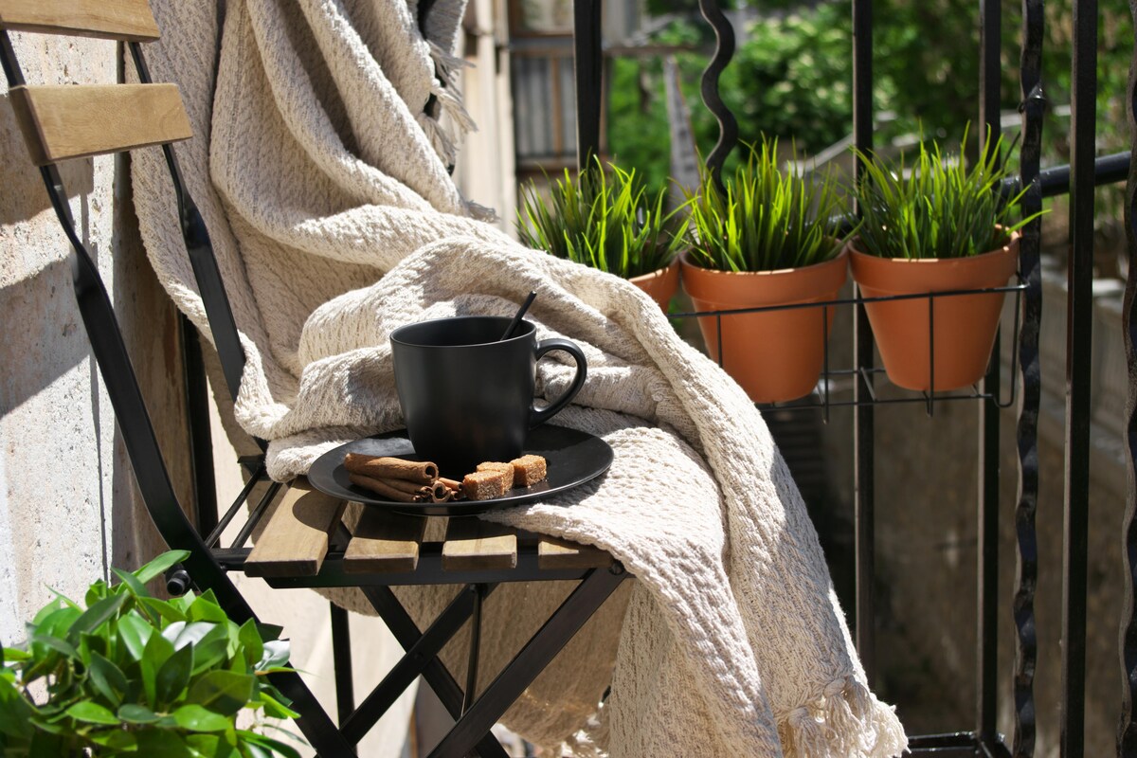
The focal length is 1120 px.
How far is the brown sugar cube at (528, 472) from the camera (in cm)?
96.5
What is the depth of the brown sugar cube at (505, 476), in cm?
95.4
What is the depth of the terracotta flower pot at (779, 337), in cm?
145.1
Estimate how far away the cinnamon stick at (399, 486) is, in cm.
94.1
